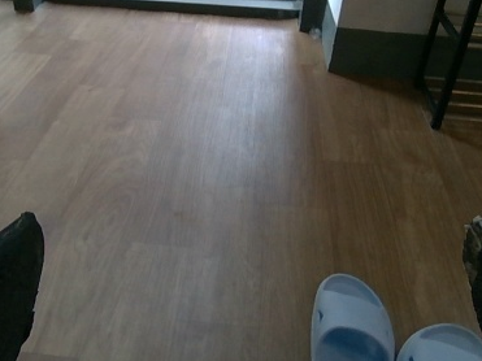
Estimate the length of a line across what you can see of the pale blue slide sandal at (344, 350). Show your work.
Actual span ~ 8.7 cm
Edges: (313, 350), (394, 352)
Apparent span = sqrt((394 - 313)**2 + (352 - 350)**2) = 81 px
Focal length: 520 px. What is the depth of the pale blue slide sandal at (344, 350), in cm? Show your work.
Depth = focal length * actual span / apparent span = 520 * 8.7 / 81 = 55.9 cm
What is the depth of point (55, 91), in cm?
112.2
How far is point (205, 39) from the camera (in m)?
1.37
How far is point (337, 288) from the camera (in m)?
0.62
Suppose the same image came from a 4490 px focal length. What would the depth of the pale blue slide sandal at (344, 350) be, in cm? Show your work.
Depth = focal length * actual span / apparent span = 4490 * 8.7 / 81 = 482.3 cm
